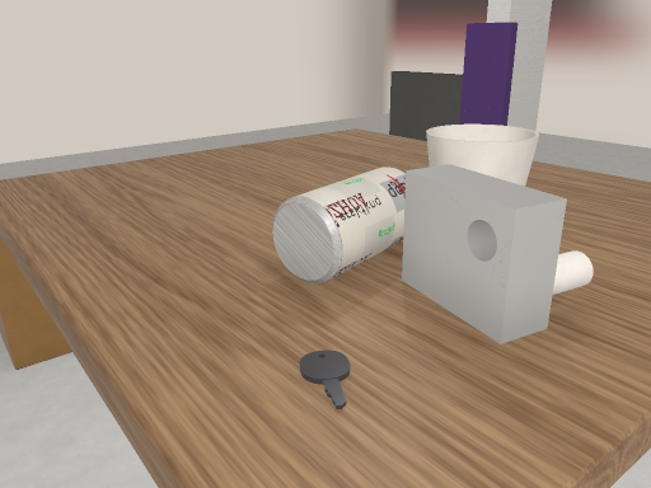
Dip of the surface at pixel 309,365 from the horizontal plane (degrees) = 0°
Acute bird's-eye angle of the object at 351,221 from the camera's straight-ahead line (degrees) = 39°
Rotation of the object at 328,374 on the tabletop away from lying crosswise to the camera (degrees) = 79°
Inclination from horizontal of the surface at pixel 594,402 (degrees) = 0°
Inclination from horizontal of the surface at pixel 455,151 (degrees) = 82°
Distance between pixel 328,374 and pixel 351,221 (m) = 0.128 meters
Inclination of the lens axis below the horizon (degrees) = 21°
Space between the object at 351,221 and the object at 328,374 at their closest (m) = 0.082 meters
